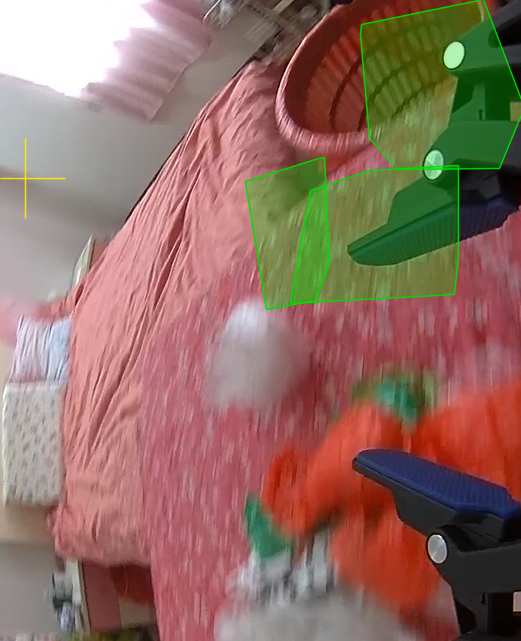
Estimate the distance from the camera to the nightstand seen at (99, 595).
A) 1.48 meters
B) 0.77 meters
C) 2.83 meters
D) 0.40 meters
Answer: A)
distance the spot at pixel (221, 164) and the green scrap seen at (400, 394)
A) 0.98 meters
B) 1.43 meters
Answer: A)
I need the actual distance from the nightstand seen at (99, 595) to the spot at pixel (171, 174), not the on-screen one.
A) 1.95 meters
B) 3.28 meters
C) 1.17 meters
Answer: A)
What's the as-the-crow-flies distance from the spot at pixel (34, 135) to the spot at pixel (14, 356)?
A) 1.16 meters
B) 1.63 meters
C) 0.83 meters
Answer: B)
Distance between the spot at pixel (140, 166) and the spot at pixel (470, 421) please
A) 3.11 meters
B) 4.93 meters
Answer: A)
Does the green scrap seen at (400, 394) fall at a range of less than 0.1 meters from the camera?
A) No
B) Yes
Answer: A)
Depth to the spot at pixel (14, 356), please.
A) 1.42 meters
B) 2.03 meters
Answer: B)
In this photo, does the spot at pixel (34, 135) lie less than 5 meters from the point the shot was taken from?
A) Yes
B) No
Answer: A)
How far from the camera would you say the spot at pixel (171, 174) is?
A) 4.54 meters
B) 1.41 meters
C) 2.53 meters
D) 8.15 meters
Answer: B)
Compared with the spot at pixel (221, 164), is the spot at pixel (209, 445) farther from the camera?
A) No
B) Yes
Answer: A)
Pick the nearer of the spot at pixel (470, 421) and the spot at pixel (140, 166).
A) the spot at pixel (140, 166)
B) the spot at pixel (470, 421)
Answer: B)
